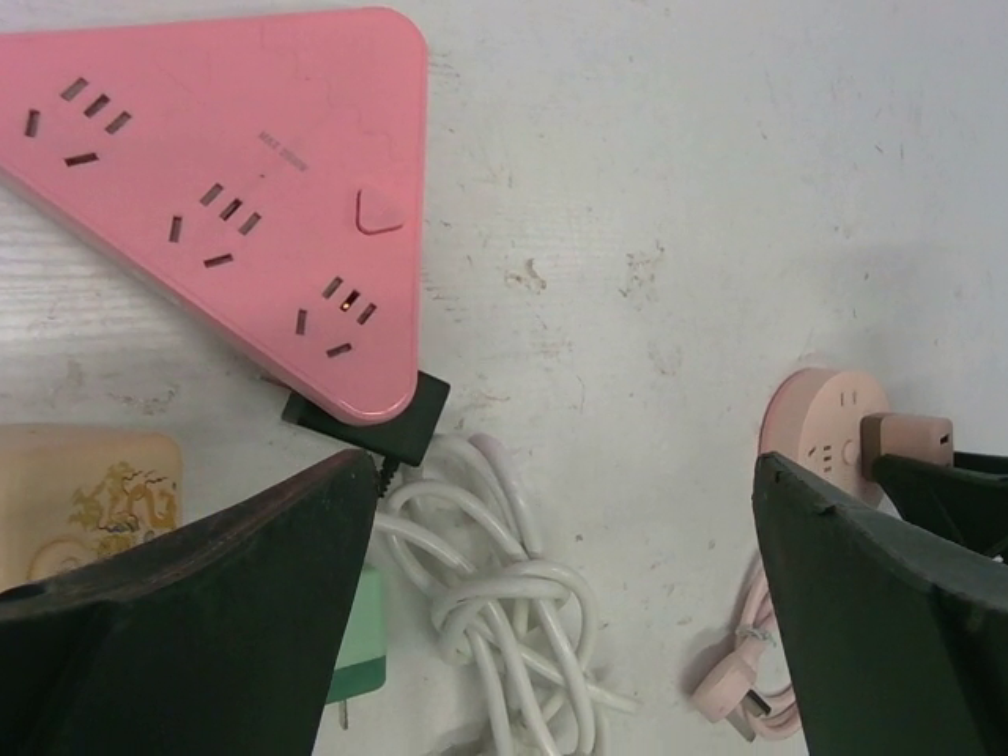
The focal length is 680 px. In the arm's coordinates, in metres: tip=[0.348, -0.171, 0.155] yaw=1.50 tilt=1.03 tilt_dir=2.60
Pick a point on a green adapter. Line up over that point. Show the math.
Green adapter: at (363, 638)
Going straight down, the gripper lands at: (371, 428)
Offset right in the image ~ -0.004 m
Offset up in the image ~ -0.075 m
Image right, in the arm's axes = (cos(yaw), sin(yaw)) = (cos(1.50), sin(1.50)) = (0.071, 0.997)
Image up, in the arm's axes = (-sin(yaw), cos(yaw)) = (-0.997, 0.071)
Move = offset right * image right + offset up * image up = -0.004 * (0.071, 0.997) + (-0.075) * (-0.997, 0.071) = (0.074, -0.009) m
New position = tip + move = (0.348, -0.171) + (0.074, -0.009) = (0.422, -0.180) m
Length of the move = sqrt(0.074**2 + (-0.009)**2) = 0.075 m
Already lined up (within 0.02 m)? 0.075 >= 0.02, so no
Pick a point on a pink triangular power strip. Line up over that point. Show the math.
Pink triangular power strip: at (222, 189)
Going straight down, the gripper lands at: (371, 428)
Offset right in the image ~ -0.051 m
Offset up in the image ~ 0.074 m
Image right, in the arm's axes = (cos(yaw), sin(yaw)) = (cos(1.50), sin(1.50)) = (0.071, 0.997)
Image up, in the arm's axes = (-sin(yaw), cos(yaw)) = (-0.997, 0.071)
Move = offset right * image right + offset up * image up = -0.051 * (0.071, 0.997) + 0.074 * (-0.997, 0.071) = (-0.077, -0.046) m
New position = tip + move = (0.348, -0.171) + (-0.077, -0.046) = (0.271, -0.217) m
Length of the move = sqrt((-0.077)**2 + (-0.046)**2) = 0.090 m
Already lined up (within 0.02 m)? 0.090 >= 0.02, so no
